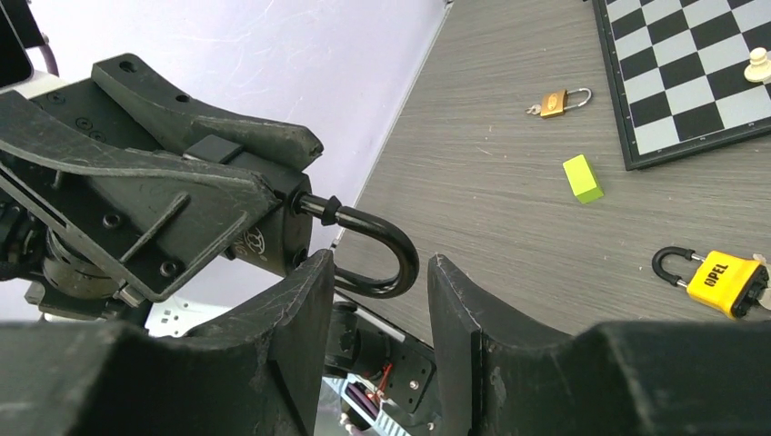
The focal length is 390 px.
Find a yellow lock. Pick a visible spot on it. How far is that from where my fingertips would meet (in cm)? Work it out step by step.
Where the fingertips would meet: pixel (379, 263), depth ≈ 14.9 cm
Yellow lock: pixel (726, 286), depth ≈ 31.3 cm
Ahead = object depth - fingertip depth = 31.3 - 14.9 = 16.4 cm
Right of the fingertips ≈ 27.6 cm
Down from the fingertips ≈ 3.8 cm
Straight-line distance = sqrt(ahead^2 + right^2 + down^2) = sqrt(16.4^2 + 27.6^2 + 3.8^2) = 32.3 cm
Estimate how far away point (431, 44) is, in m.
0.84
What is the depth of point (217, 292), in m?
0.71
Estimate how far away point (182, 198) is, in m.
0.15
